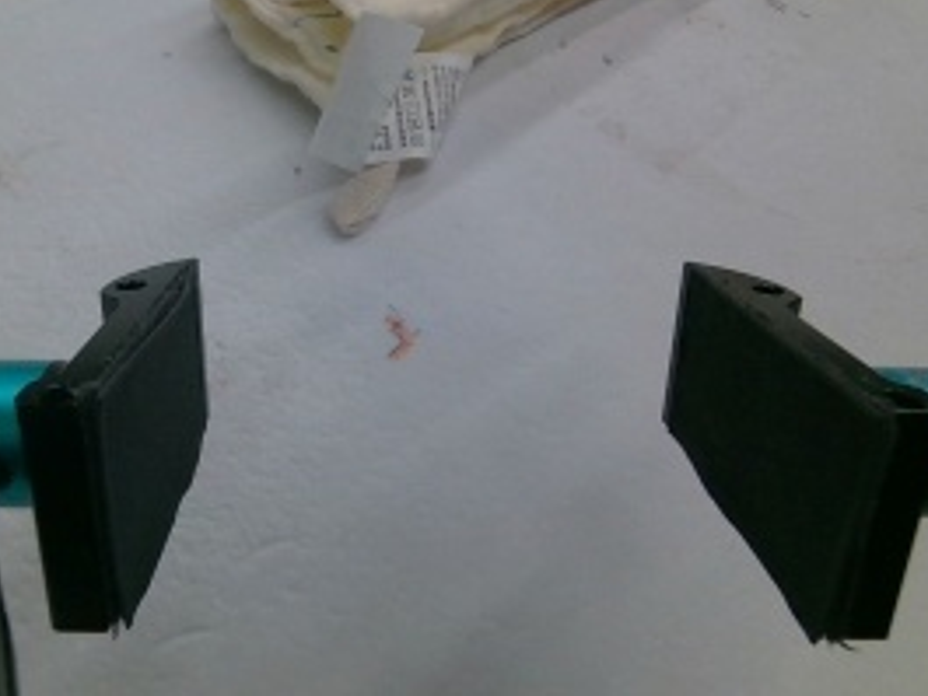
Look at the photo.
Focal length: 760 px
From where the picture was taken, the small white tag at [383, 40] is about 6 in away.
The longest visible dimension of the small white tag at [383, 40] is 1 in.
